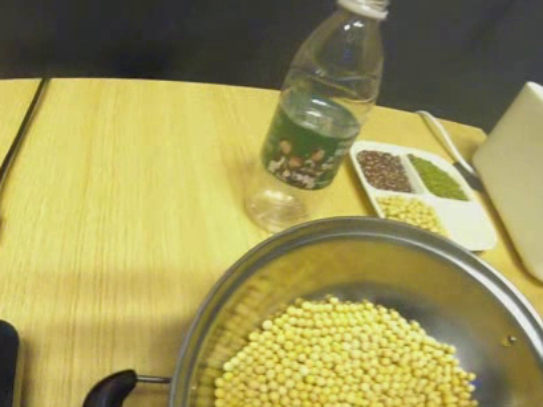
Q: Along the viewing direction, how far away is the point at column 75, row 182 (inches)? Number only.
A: 12.9
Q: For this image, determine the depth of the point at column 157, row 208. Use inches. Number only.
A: 13.1
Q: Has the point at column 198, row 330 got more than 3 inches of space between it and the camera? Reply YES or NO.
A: YES
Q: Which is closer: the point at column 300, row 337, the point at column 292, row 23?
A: point at column 300, row 337
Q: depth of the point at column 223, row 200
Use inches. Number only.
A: 14.2
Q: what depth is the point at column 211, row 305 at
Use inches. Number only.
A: 7.6
